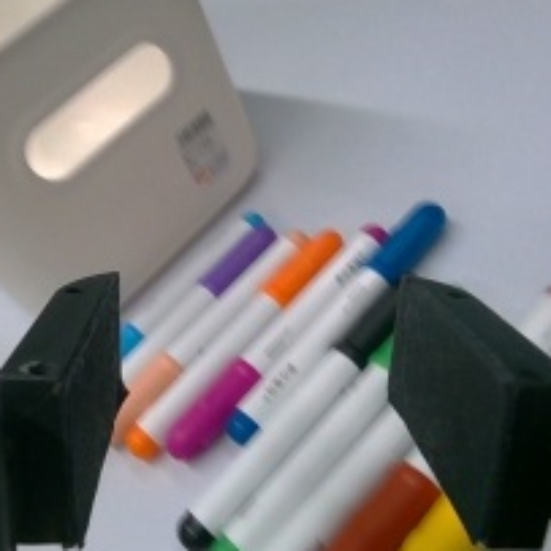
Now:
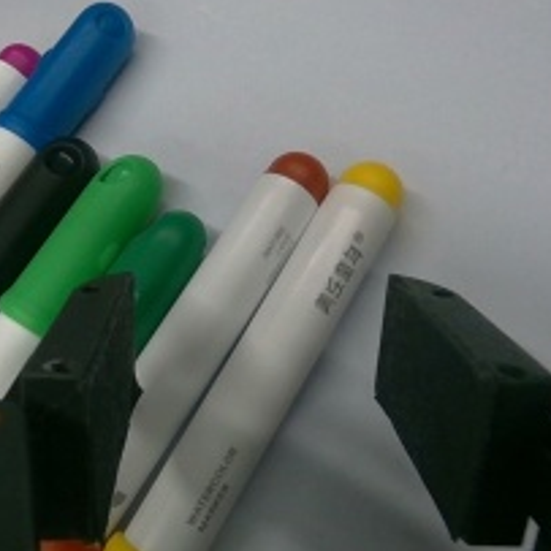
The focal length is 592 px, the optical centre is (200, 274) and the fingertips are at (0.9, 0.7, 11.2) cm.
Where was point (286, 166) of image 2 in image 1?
out of view
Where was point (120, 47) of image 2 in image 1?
[439, 226]
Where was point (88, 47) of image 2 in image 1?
[418, 224]
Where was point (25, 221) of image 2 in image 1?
[384, 317]
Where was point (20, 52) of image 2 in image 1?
[373, 228]
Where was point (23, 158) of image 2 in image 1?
[380, 285]
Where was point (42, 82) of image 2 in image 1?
[389, 244]
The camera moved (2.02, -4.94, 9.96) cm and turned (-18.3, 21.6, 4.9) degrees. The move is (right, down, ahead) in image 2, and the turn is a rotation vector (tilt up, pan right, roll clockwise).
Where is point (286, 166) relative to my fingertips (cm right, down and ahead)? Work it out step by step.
Match in image 1: out of view, so can't triangulate
Depth by eye ≈ 13.0 cm
Right of the camera = (x - centre x) · depth / focal length = (286 - 200) · 13.0 / 592 = 1.9 cm
Down from the camera = (y - centre y) · depth / focal length = (166 - 274) · 13.0 / 592 = -2.4 cm
Offset = (right, down, depth) - fingertips = (1.9, -2.4, 13.0) - (0.9, 0.7, 11.2) = (1.0, -3.1, 1.8) cm
Between the fingers? no
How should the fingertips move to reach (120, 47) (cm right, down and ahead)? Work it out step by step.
Match in image 1: (439, 226)
Lens distortion: small
Without the rotation = (439, 226) rotated by (18.3, -21.6, -4.9) degrees = (199, 22)
Parallax in x = 199 - 120 = 79 px
Pixels from centre = 199 - 200 = -1 px
Depth = (focal length · move right - pixels from centre · move ahead) / parallax = (592 · 2.02 - (-1) · 9.96) / 79 = (1195.84 - (-9.96)) / 79 = 1205.8 / 79 = 15.3 cm
Right of the camera = (x - centre x) · depth / focal length = (120 - 200) · 15.3 / 592 = -2.1 cm
Down from the camera = (y - centre y) · depth / focal length = (47 - 274) · 15.3 / 592 = -5.9 cm
Offset = (right, down, depth) - fingertips = (-2.1, -5.9, 15.3) - (0.9, 0.7, 11.2) = (-3.0, -6.6, 4.1) cm
Between the fingers? no
